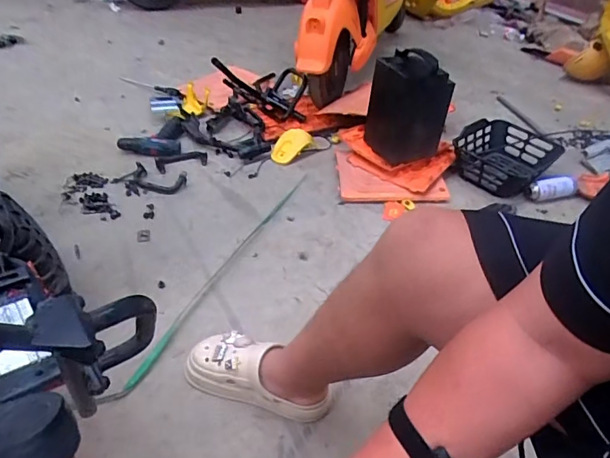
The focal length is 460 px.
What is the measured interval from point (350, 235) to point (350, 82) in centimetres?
83.9

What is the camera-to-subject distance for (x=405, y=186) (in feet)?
4.41

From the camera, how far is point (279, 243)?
1.17 meters

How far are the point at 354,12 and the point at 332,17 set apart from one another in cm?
16.4

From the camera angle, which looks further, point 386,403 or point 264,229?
point 264,229

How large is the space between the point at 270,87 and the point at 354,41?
0.35 meters

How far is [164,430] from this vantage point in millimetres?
799

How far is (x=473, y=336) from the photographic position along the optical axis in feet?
1.25

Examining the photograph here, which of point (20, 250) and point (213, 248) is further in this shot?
point (213, 248)

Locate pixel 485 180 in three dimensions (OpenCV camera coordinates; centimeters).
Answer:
(55.8, -14.9, 140.5)

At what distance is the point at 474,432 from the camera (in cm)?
37.4

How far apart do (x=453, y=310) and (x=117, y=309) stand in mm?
297

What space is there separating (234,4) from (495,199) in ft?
5.89

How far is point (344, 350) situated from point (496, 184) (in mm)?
1037

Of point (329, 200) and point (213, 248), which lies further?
point (329, 200)

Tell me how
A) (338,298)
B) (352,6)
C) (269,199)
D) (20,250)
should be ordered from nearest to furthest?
(338,298)
(20,250)
(269,199)
(352,6)

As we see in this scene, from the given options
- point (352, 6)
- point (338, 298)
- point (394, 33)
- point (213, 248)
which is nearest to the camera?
point (338, 298)

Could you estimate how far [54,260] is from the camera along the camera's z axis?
35.13 inches

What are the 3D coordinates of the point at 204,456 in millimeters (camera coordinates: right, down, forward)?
(-163, 369, 770)

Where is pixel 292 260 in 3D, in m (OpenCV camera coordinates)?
(-0.029, 0.075, 1.122)

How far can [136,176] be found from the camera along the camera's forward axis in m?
1.29

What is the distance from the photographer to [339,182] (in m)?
1.37

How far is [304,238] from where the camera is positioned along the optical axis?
1196 millimetres
